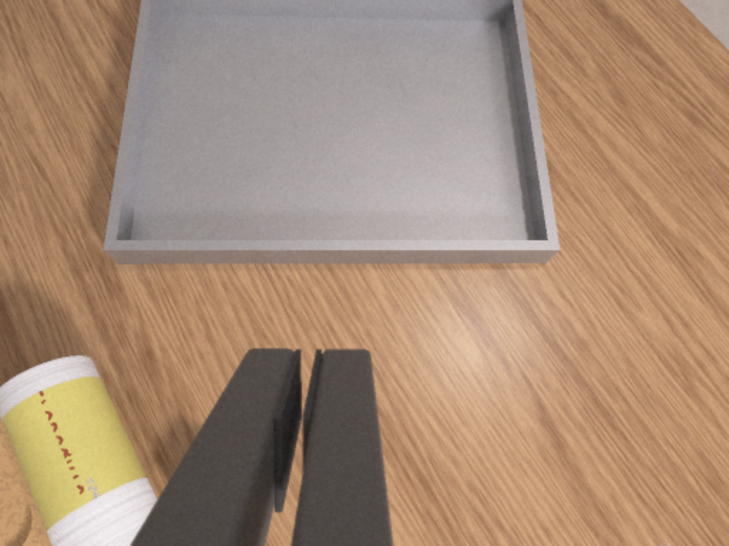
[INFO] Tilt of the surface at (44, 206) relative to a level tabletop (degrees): 0
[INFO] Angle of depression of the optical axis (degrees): 70
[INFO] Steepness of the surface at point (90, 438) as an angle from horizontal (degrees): 38
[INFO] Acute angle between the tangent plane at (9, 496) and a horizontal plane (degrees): 0
